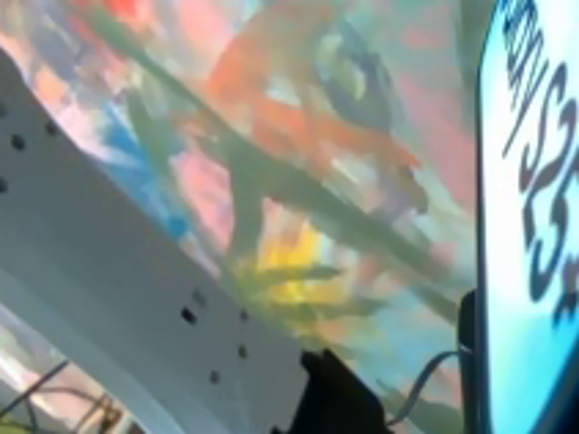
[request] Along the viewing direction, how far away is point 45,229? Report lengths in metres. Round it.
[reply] 0.35 m
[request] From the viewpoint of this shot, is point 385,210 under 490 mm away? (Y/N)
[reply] N
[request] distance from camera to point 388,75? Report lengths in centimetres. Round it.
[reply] 98 cm
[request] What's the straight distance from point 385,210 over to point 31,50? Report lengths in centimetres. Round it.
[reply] 48 cm
